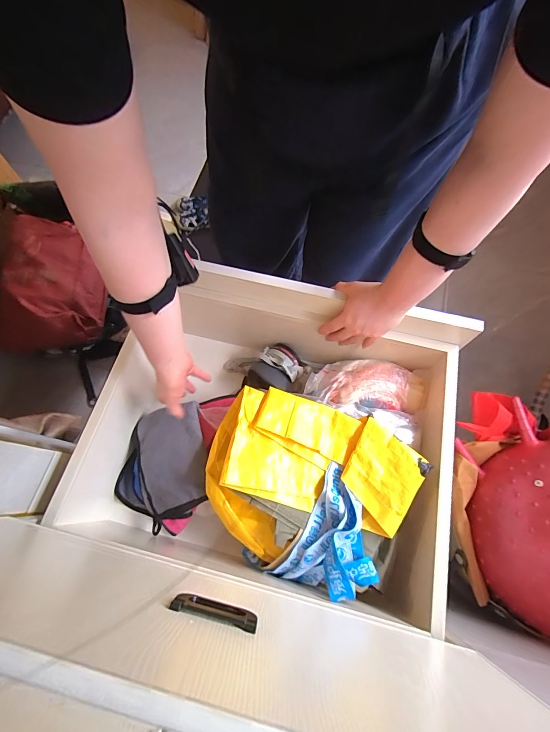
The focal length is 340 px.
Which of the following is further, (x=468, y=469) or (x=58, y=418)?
(x=58, y=418)

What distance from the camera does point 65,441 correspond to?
41.88 inches

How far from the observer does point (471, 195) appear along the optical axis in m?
0.34

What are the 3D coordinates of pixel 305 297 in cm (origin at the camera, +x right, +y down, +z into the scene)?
(5.5, -12.3, 60.6)

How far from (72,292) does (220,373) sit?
0.55 meters

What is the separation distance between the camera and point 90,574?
0.55 meters

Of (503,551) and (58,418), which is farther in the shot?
(58,418)

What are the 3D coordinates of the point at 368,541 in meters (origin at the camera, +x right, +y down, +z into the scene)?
(0.147, 0.274, 0.530)

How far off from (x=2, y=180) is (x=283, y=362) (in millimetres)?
1129

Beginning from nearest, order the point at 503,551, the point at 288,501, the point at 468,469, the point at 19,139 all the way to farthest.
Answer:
1. the point at 288,501
2. the point at 503,551
3. the point at 468,469
4. the point at 19,139

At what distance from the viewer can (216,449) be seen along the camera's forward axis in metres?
0.56

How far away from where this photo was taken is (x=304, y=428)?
0.56 metres

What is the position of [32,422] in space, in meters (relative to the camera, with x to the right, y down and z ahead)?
(-0.684, 0.160, 0.957)

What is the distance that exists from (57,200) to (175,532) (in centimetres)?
107.1

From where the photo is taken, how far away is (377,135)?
0.45 metres

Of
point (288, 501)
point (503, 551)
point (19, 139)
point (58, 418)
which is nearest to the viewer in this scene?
point (288, 501)

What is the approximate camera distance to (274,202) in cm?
63.8

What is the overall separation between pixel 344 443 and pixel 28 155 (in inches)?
71.11

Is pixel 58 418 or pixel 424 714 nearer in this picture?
pixel 424 714

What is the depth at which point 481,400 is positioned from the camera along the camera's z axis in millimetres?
733

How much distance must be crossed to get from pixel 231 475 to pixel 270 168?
506 mm

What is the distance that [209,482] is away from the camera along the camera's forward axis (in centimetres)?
54.2

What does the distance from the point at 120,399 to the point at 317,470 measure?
0.36 m
